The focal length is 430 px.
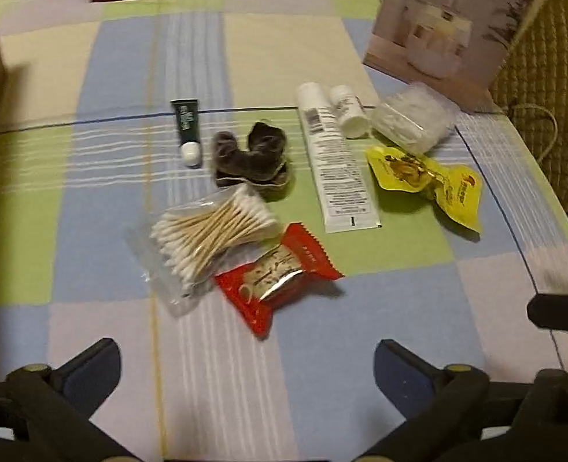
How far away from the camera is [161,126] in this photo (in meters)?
0.360

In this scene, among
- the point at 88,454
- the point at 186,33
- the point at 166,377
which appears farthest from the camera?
the point at 186,33

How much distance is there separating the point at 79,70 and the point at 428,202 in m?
0.363

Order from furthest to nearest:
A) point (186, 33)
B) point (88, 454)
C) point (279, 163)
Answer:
1. point (186, 33)
2. point (279, 163)
3. point (88, 454)

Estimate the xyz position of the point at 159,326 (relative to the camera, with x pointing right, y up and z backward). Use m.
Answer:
(-0.079, -0.061, -0.264)

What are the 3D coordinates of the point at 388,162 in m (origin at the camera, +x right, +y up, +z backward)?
(0.089, 0.057, -0.356)

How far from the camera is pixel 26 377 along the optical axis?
0.080 m

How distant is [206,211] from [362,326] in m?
0.133

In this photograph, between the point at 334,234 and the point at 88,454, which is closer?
the point at 88,454

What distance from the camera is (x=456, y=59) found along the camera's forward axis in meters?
0.395

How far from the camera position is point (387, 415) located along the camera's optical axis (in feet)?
0.839

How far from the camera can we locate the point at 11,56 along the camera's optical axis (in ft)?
1.286

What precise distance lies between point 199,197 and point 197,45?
0.680ft

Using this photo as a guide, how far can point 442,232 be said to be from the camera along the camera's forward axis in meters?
0.343

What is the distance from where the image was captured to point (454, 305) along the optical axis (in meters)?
0.307

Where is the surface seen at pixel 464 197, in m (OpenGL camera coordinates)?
(0.162, 0.030, -0.364)

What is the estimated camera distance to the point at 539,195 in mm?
389

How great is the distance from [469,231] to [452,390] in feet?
0.960

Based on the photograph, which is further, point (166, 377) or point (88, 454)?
point (166, 377)

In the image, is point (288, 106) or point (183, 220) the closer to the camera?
point (183, 220)

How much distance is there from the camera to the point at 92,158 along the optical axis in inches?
13.02

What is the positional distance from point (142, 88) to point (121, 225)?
158mm

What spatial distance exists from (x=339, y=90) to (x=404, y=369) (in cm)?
32.1
